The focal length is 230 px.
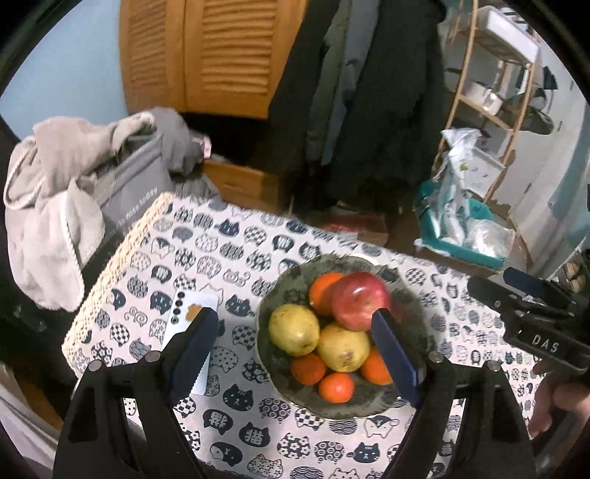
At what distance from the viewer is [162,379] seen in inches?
2.44

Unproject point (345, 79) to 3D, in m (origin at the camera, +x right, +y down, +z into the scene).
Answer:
(0.118, -0.383, 0.396)

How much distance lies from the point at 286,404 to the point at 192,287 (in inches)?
9.09

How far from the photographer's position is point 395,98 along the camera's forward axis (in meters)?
0.385

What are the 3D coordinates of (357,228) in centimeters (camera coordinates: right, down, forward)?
(23.3, -7.1, 79.3)

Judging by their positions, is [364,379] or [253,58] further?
[253,58]

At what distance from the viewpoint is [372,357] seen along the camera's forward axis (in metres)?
0.257

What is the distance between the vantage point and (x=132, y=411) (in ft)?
0.646

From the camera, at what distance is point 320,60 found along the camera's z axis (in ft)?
1.284

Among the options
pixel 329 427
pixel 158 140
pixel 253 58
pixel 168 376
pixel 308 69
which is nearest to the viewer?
pixel 168 376

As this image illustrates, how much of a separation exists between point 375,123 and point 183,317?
0.531 metres

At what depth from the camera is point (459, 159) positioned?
0.421 meters

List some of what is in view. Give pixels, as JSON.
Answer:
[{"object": "pale blue smartphone", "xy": [184, 321]}]

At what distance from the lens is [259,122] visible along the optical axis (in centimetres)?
74.4

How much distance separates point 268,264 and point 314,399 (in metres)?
0.229

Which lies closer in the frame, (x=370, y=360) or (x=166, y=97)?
(x=370, y=360)

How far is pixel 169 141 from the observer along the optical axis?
55.9 centimetres

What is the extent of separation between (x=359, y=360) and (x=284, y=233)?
25.6cm
